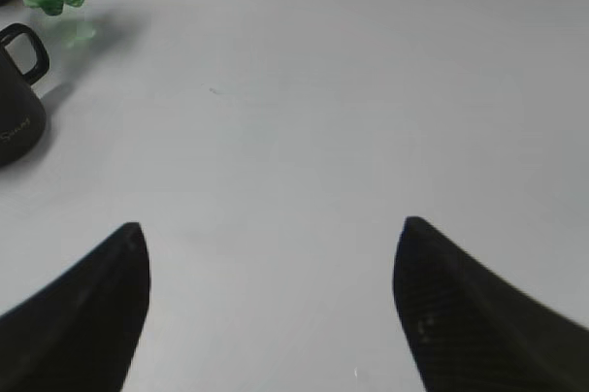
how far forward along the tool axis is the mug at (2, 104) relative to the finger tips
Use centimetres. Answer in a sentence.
For the fingertips to be even with the mug at (2, 104), the arm must advance 25.8 centimetres.
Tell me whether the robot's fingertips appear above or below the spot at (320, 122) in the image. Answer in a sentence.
In the image, the robot's fingertips are below the spot at (320, 122).
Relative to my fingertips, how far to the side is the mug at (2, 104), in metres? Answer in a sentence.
I need to move sideways to line up with the mug at (2, 104), and the move is 0.204 metres left.
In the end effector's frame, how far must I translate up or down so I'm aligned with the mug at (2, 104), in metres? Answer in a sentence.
The gripper's vertical error to the mug at (2, 104), expressed in its own frame, is 0.041 metres down.
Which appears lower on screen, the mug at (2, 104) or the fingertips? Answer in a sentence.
In the shot, the fingertips appear lower than the mug at (2, 104).
